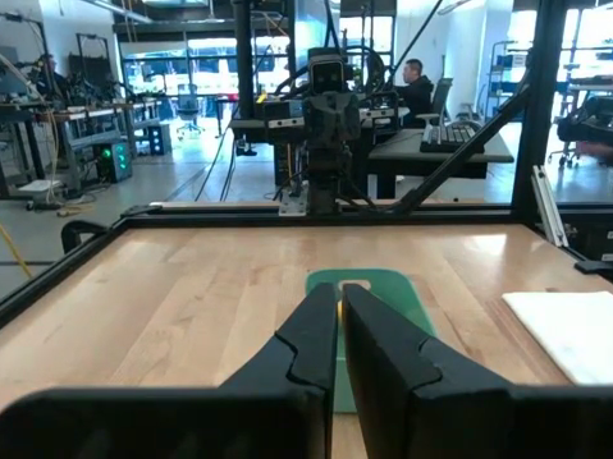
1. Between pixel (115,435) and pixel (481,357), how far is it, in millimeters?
397
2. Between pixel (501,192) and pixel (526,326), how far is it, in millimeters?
626
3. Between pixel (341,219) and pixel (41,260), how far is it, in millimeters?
2594
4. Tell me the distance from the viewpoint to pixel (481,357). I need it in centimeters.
37.7
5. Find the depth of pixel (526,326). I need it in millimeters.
419
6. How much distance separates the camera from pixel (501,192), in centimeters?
97.1
